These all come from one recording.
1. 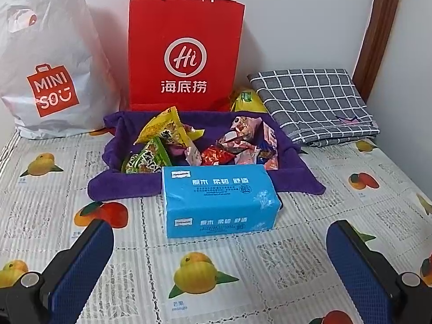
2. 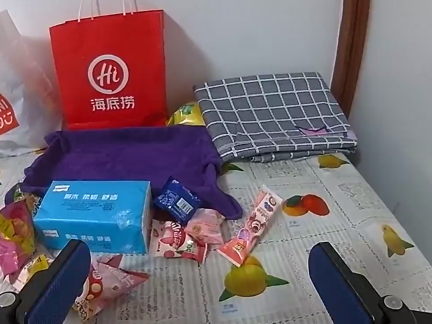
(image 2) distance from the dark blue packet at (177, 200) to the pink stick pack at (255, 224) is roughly 0.110 m
